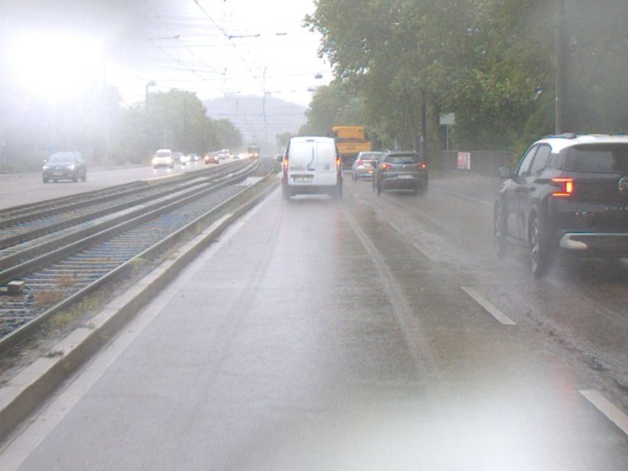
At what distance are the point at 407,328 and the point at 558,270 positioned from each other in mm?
3610

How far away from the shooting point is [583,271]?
44.8 ft

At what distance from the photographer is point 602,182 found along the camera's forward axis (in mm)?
13689

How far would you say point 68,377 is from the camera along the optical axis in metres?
8.55

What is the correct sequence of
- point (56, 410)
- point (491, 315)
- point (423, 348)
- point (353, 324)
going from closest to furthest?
point (56, 410) < point (423, 348) < point (353, 324) < point (491, 315)

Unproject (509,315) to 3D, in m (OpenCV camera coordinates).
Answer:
(1.80, 0.70, 11.67)

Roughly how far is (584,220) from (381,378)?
5913 mm

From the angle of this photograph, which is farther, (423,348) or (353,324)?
(353,324)

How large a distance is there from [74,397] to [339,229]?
2759 centimetres

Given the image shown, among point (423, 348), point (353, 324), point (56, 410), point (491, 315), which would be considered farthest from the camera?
point (491, 315)

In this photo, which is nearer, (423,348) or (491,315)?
(423,348)

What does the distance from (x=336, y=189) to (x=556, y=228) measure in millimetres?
21700

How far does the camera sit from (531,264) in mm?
13895

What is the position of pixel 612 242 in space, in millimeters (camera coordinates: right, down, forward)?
(3225, 74, 13664)

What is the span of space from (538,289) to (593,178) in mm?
1292

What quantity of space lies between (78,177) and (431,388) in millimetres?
59146

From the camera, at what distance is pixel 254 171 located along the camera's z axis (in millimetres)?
35390

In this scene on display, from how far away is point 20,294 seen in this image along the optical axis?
632 inches

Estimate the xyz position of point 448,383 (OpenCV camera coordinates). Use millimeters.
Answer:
(885, 918, 8361)

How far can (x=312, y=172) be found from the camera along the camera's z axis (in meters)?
35.5

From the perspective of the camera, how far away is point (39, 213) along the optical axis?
36.1m

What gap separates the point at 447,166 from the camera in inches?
2969
